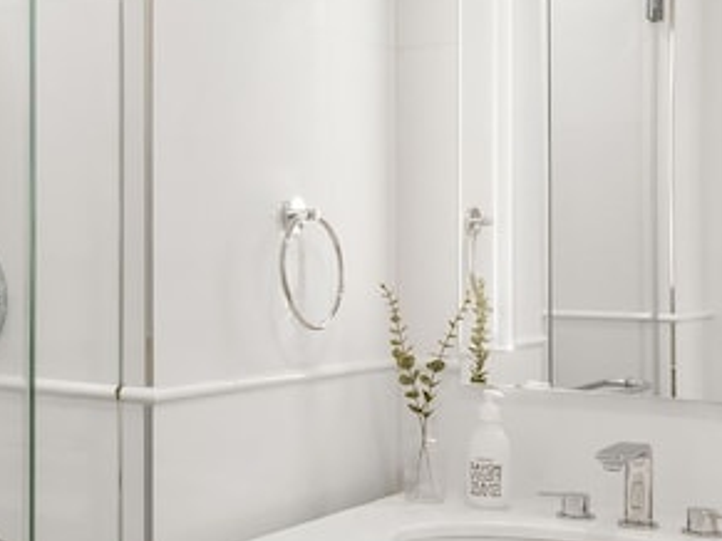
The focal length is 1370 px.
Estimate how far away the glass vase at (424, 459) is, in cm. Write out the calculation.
Edges: (424, 421), (424, 501)
Actual size ≈ 13.3 cm
Size in pixels = 501 - 421 = 80 px
Depth = focal length · actual size / size in pixels = 1370 · 13.3 / 80 = 227.8 cm
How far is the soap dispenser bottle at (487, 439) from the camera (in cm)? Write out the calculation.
Edges: (490, 389), (485, 507)
Actual size ≈ 19.1 cm
Size in pixels = √((490 - 485)² + (507 - 389)²) = 118 px
Depth = focal length · actual size / size in pixels = 1370 · 19.1 / 118 = 221.8 cm
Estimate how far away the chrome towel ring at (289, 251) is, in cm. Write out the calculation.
Edges: (302, 199), (304, 331)
Actual size ≈ 20.7 cm
Size in pixels = √((304 - 302)² + (331 - 199)²) = 132 px
Depth = focal length · actual size / size in pixels = 1370 · 20.7 / 132 = 214.8 cm
